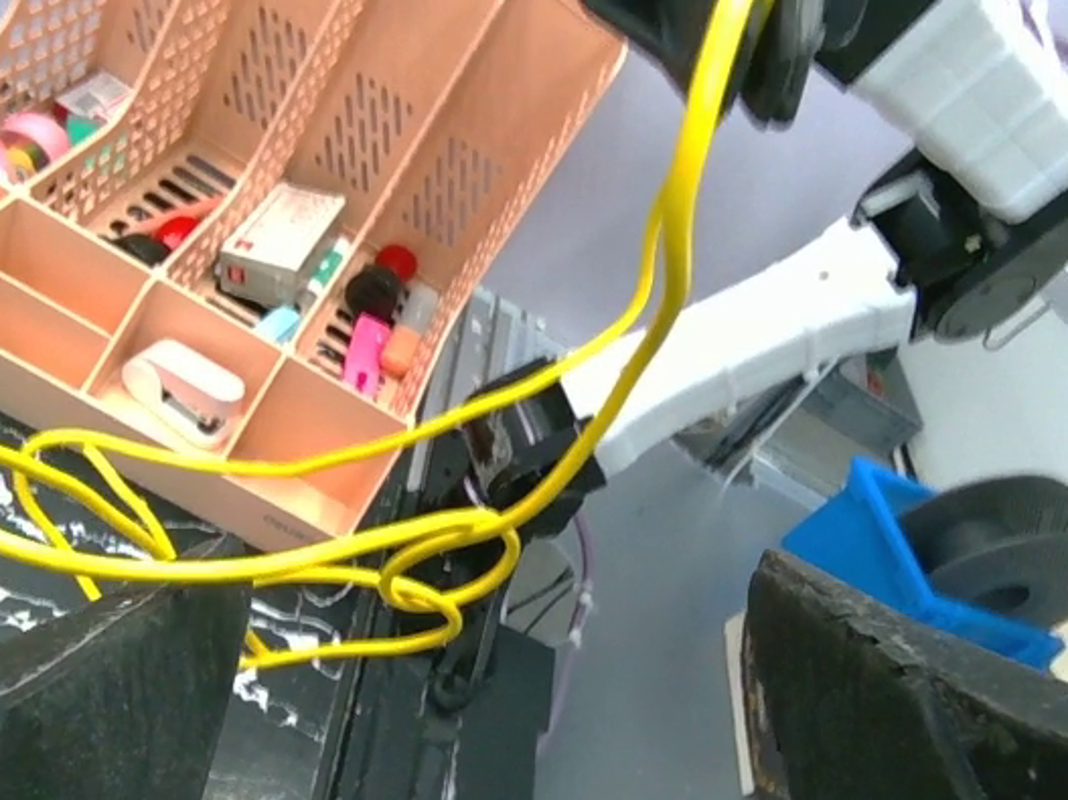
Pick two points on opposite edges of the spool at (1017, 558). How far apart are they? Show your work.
Real size ~ 14.7 cm
Edge pixels: (977, 484), (1054, 624)
Apparent size = sqrt((1054 - 977)**2 + (624 - 484)**2) = 160 px
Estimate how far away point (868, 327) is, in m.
0.471
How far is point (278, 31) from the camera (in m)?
0.629
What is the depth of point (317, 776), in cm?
45.0
